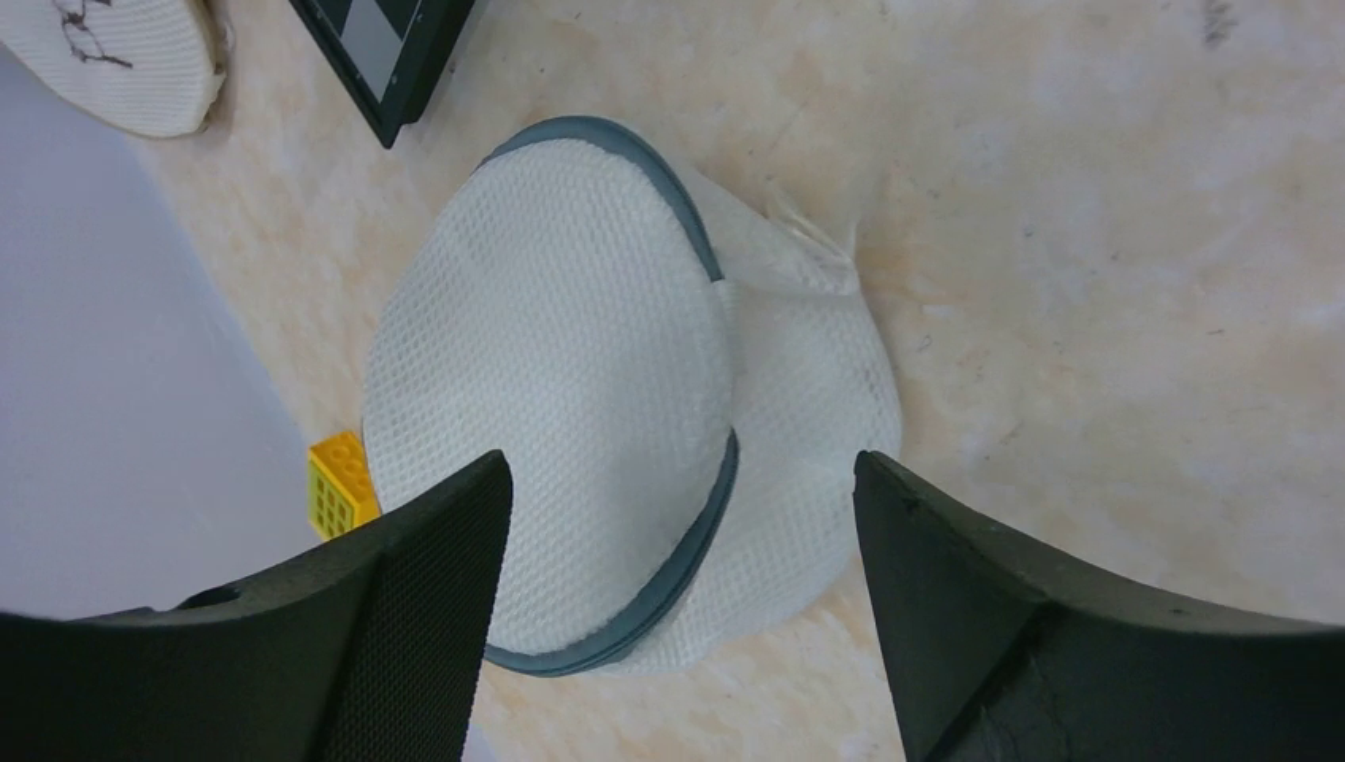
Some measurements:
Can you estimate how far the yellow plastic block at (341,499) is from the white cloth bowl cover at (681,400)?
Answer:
16.3 inches
